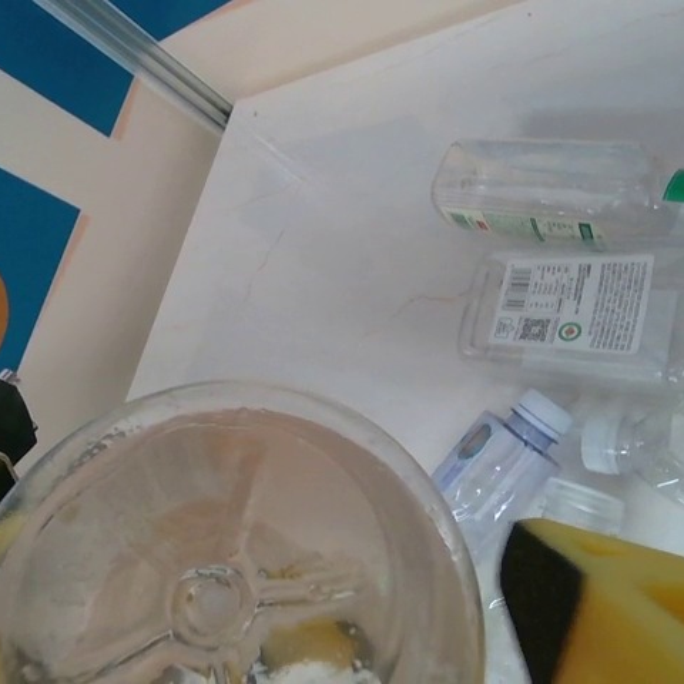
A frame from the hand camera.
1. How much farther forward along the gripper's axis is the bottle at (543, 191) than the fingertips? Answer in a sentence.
Depth-wise, along the approach, the bottle at (543, 191) lies in front of the fingers by 29.4 centimetres.
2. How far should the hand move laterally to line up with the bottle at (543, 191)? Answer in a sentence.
To line the gripper up with the bottle at (543, 191), it needs to move 16.6 centimetres right.
